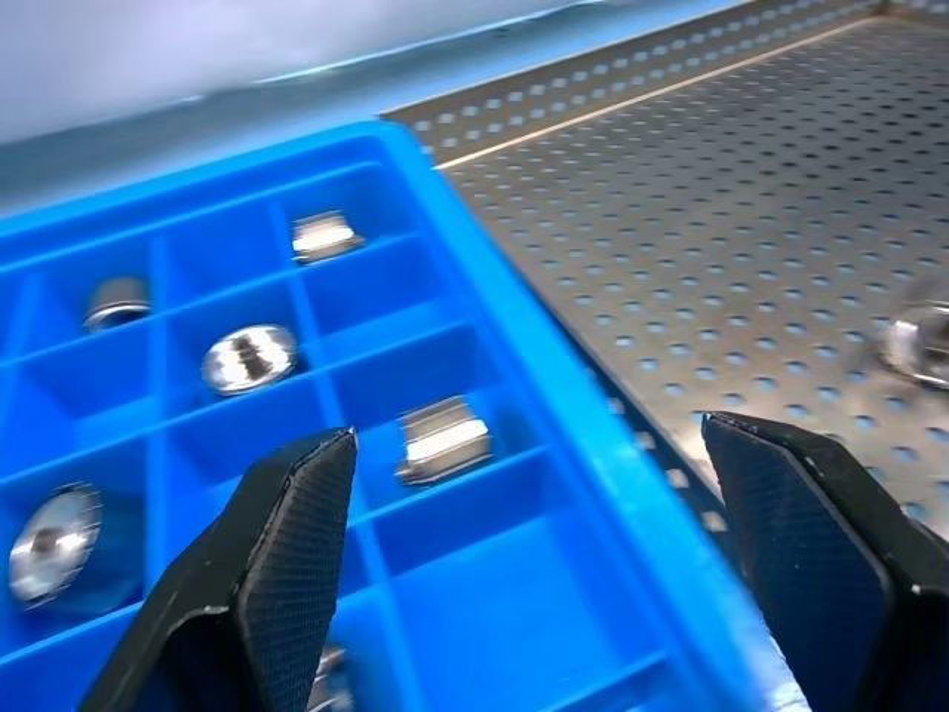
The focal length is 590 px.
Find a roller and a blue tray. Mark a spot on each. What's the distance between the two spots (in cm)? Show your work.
Roller: pixel (442, 439), depth ≈ 16.0 cm
Blue tray: pixel (519, 373), depth ≈ 15.8 cm
Offset in the image plane ≈ 2.8 cm
Depth offset = 16.0 − 15.8 = 0.2 cm
Distance = √(offset in the image plane² + depth offset²) = √(2.8² + 0.2²) = 2.8 cm
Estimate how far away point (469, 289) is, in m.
0.183
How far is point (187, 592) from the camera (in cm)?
6.1
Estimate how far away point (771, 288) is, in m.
0.254
